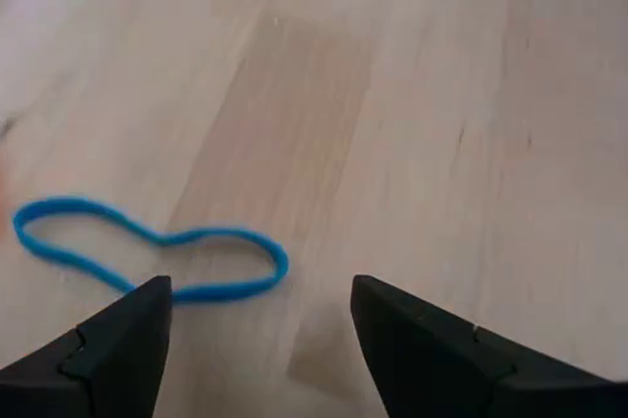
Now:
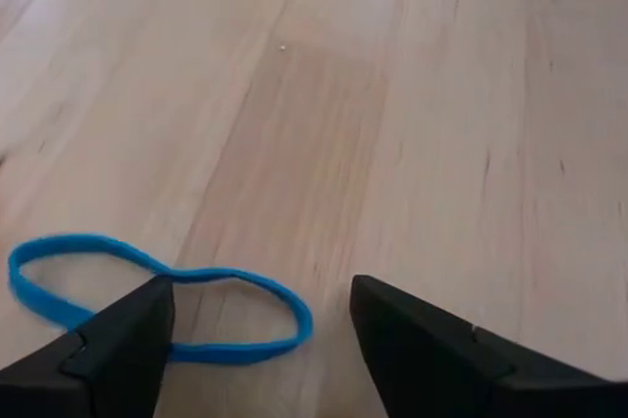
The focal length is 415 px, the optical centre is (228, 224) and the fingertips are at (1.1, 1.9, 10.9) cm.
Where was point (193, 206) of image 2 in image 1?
[186, 172]
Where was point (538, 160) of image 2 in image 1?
[508, 135]
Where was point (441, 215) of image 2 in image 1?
[415, 181]
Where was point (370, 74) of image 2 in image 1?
[357, 49]
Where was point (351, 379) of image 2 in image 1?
[327, 311]
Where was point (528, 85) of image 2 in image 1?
[504, 66]
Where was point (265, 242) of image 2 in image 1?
[252, 201]
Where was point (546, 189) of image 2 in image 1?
[513, 161]
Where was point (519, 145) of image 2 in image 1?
[491, 120]
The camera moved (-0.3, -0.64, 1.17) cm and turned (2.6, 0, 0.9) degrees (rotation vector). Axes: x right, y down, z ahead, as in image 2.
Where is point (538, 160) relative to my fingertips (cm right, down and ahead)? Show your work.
Match in image 1: (508, 135)
Lens distortion: small
Without the rotation = (508, 135) rotated by (-2.6, 0, -0.9) degrees = (504, 150)
Parallax in x = 504 - 538 = -34 px
Pixels from centre = 504 - 228 = 276 px
Depth = (focal length · move right - pixels from centre · move ahead) / parallax = (415 · (-0.3) - 276 · 1.17) / (-34) = (-124.5 - 322.92) / (-34) = -447.42 / (-34) = 13.2 cm
Right of the camera = (x - centre x) · depth / focal length = (538 - 228) · 13.2 / 415 = 9.9 cm
Down from the camera = (y - centre y) · depth / focal length = (160 - 224) · 13.2 / 415 = -2.0 cm
Offset = (right, down, depth) - fingertips = (9.9, -2.0, 13.2) - (1.1, 1.9, 10.9) = (8.8, -3.9, 2.3) cm
If I closed now, would that point be between the fingertips? no
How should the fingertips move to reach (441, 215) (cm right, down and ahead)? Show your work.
Match in image 1: (415, 181)
Lens distortion: small
Without the rotation = (415, 181) rotated by (-2.6, 0, -0.9) degrees = (414, 197)
Parallax in x = 414 - 441 = -27 px
Pixels from centre = 414 - 228 = 186 px
Depth = (focal length · move right - pixels from centre · move ahead) / parallax = (415 · (-0.3) - 186 · 1.17) / (-27) = (-124.5 - 217.62) / (-27) = -342.12 / (-27) = 12.7 cm
Right of the camera = (x - centre x) · depth / focal length = (441 - 228) · 12.7 / 415 = 6.5 cm
Down from the camera = (y - centre y) · depth / focal length = (215 - 224) · 12.7 / 415 = -0.3 cm
Offset = (right, down, depth) - fingertips = (6.5, -0.3, 12.7) - (1.1, 1.9, 10.9) = (5.4, -2.2, 1.8) cm
If I closed now, would that point be between the fingertips? no
